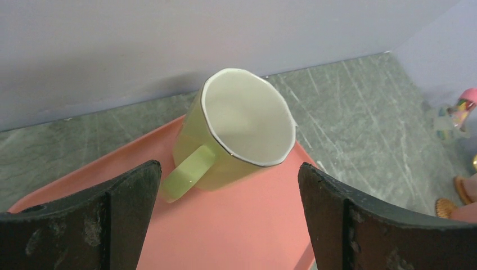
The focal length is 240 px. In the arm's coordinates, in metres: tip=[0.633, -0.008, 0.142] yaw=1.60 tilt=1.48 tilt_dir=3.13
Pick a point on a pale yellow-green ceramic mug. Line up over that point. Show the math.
Pale yellow-green ceramic mug: pixel (235, 138)
Where the gripper would land: (179, 211)
Error right in the picture ≈ 0.036 m
Error up in the picture ≈ 0.068 m
Picture right, in the arm's axes = (cos(yaw), sin(yaw)) = (cos(1.60), sin(1.60)) = (-0.029, 1.000)
Picture up, in the arm's axes = (-sin(yaw), cos(yaw)) = (-1.000, -0.029)
Move = error right * picture right + error up * picture up = 0.036 * (-0.029, 1.000) + 0.068 * (-1.000, -0.029) = (-0.069, 0.034) m
Goal = tip + move = (0.633, -0.008) + (-0.069, 0.034) = (0.564, 0.026) m
Distance to move = sqrt((-0.069)^2 + 0.034^2) = 0.077 m
Lined up to begin with (within 0.02 m)? 0.077 >= 0.02, so no
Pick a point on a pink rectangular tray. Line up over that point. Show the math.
Pink rectangular tray: pixel (232, 228)
Where the gripper would land: (179, 211)
Error right in the picture ≈ 0.059 m
Error up in the picture ≈ -0.008 m
Picture right, in the arm's axes = (cos(yaw), sin(yaw)) = (cos(1.60), sin(1.60)) = (-0.029, 1.000)
Picture up, in the arm's axes = (-sin(yaw), cos(yaw)) = (-1.000, -0.029)
Move = error right * picture right + error up * picture up = 0.059 * (-0.029, 1.000) + (-0.008) * (-1.000, -0.029) = (0.006, 0.059) m
Goal = tip + move = (0.633, -0.008) + (0.006, 0.059) = (0.639, 0.051) m
Distance to move = sqrt(0.006^2 + 0.059^2) = 0.059 m
Lined up to begin with (within 0.02 m)? 0.059 >= 0.02, so no
